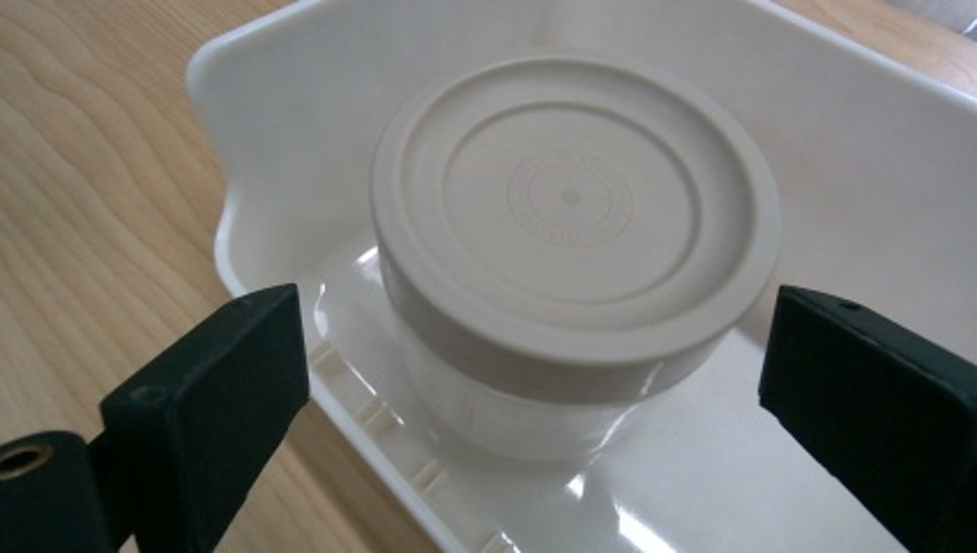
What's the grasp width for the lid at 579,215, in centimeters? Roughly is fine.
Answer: I'd put it at 8 centimeters.
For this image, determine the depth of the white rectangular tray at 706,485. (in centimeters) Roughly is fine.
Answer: Around 15 centimeters.
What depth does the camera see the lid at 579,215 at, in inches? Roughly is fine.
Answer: It's about 4 inches away.
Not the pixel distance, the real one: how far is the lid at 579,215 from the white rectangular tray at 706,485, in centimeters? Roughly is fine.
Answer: 10 centimeters or so.
